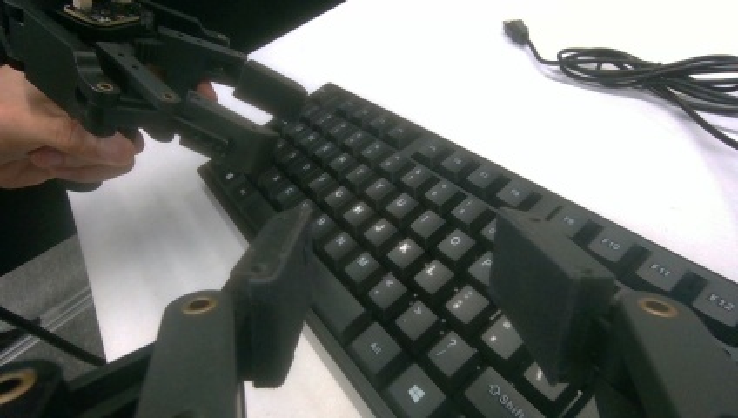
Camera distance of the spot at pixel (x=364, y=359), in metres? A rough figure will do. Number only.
0.15
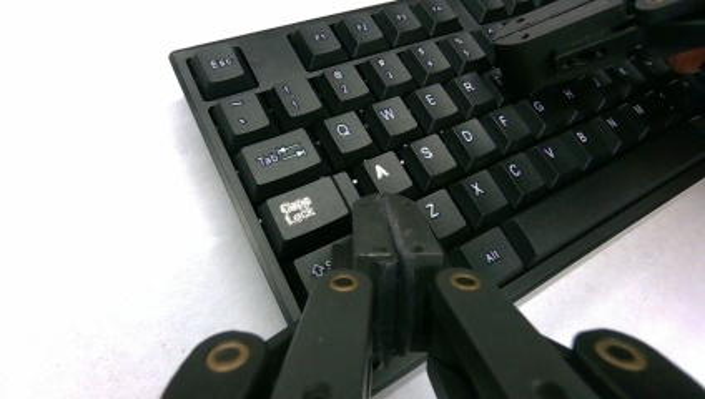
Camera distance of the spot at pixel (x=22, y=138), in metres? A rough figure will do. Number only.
0.12
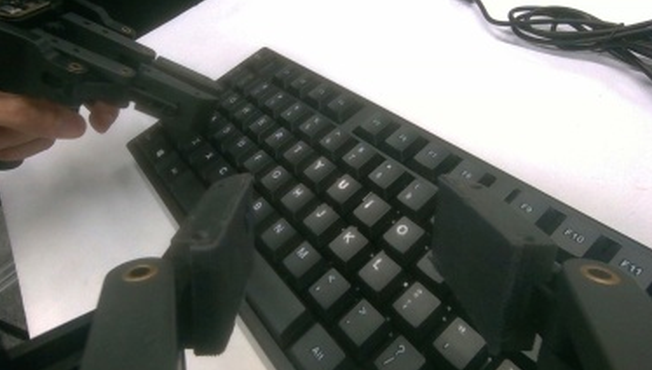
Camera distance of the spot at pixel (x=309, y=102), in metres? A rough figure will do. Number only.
0.24
